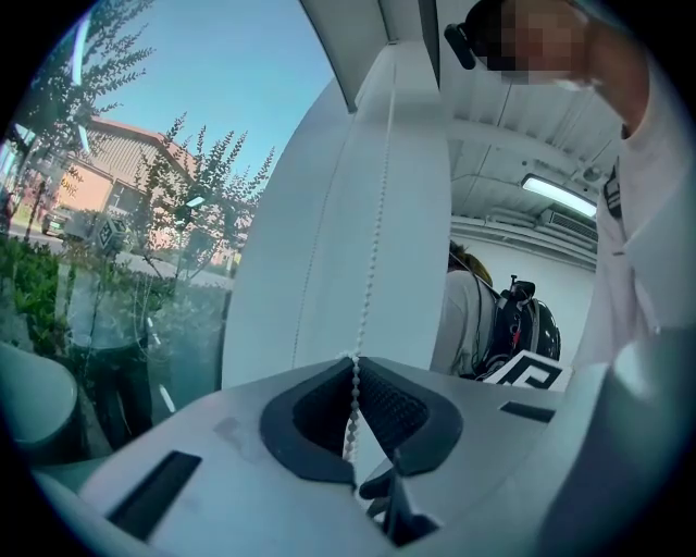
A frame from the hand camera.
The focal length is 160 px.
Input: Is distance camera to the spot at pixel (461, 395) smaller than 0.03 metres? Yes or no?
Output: No.
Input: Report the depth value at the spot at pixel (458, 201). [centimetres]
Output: 205.4
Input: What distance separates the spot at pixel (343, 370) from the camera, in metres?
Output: 0.085
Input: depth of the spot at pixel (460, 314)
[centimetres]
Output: 43.0
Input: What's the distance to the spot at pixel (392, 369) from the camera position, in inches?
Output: 3.2
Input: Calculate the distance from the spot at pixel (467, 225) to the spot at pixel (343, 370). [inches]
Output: 106.0
